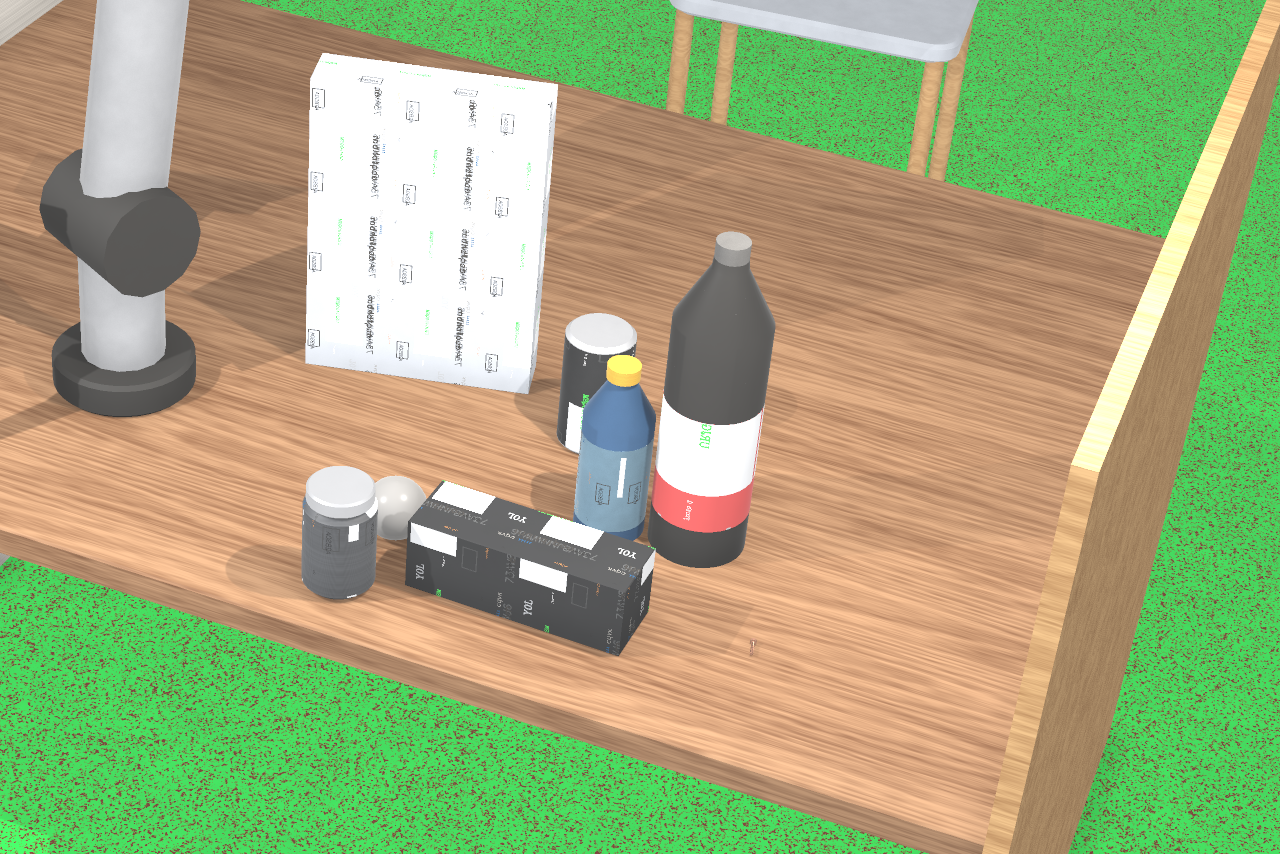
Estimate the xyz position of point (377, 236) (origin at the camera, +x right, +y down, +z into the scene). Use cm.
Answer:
(-24.4, -17.7, 238.7)

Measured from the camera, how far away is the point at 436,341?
244.6 centimetres

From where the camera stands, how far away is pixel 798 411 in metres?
2.486

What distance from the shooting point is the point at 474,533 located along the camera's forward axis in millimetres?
2168

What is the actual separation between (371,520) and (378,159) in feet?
1.220

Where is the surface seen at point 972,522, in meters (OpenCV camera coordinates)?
(0.306, 0.088, 2.363)

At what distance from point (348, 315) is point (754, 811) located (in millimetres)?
932

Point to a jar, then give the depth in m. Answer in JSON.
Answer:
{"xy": [339, 532], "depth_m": 2.142}

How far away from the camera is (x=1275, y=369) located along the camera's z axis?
3.967m

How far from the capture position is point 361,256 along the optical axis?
2402 millimetres

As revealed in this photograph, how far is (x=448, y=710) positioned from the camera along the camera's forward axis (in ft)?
10.352

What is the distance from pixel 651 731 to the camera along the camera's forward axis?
208.9cm

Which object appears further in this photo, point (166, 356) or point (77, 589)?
point (77, 589)

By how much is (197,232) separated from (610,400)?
42.0cm

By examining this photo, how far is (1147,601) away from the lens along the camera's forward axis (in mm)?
3459

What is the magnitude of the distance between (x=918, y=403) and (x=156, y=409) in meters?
0.734

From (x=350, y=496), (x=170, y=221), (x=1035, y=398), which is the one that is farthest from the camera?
(x=1035, y=398)

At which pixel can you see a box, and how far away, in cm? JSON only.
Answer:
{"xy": [427, 221], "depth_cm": 237.2}

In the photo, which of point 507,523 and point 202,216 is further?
point 202,216
